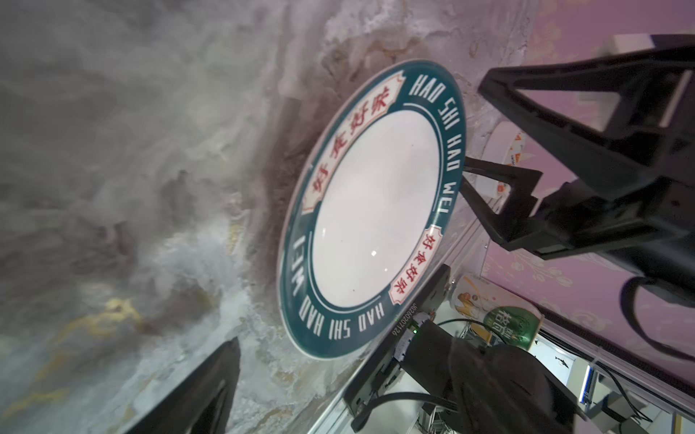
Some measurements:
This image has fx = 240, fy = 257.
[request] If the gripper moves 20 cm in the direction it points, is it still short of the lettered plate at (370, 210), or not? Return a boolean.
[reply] False
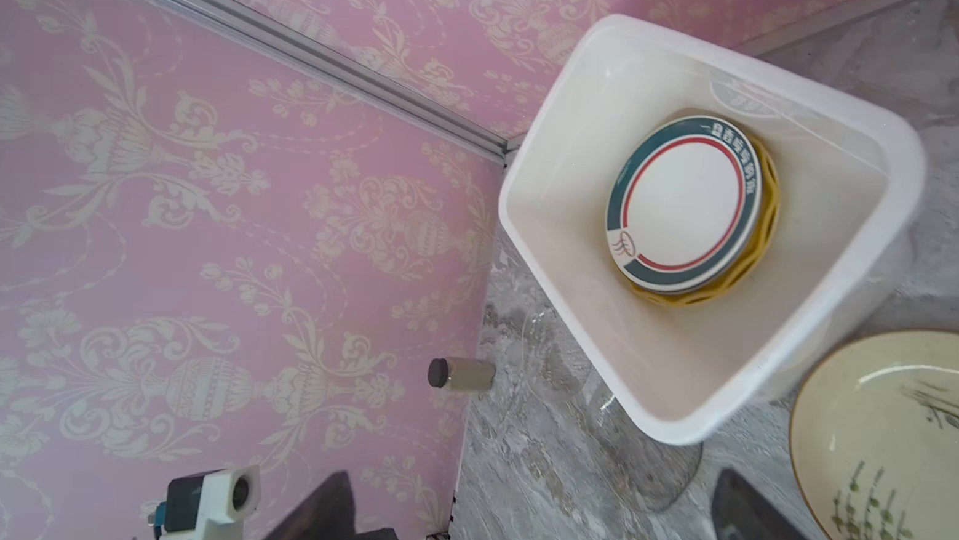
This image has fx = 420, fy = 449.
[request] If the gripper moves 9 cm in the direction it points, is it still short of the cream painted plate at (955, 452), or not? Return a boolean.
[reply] True
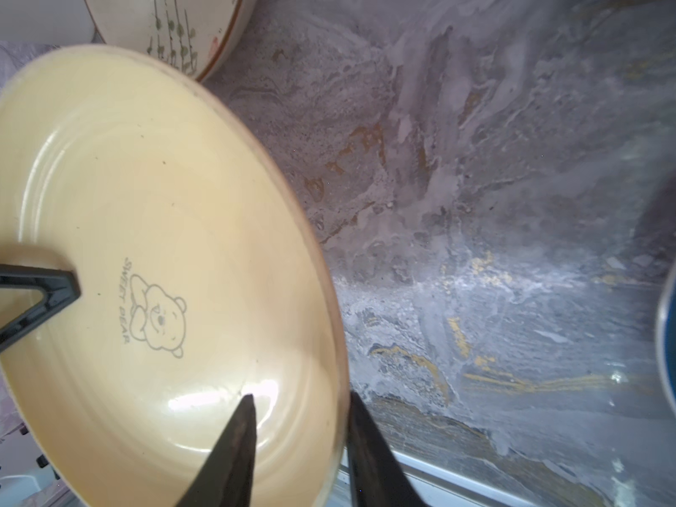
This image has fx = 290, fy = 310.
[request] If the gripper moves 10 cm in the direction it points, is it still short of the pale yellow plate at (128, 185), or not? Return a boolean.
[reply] False
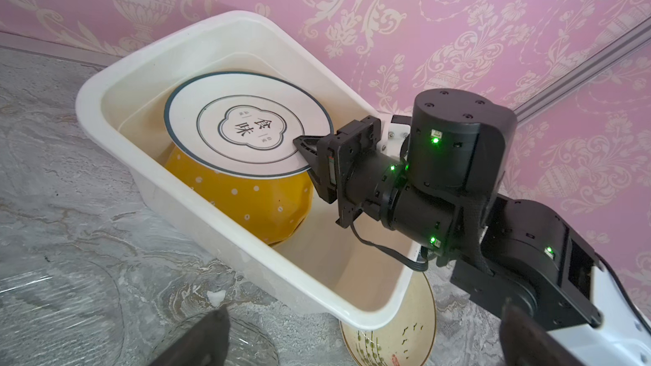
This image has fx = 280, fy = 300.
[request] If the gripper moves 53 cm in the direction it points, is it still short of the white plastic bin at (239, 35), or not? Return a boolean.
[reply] False
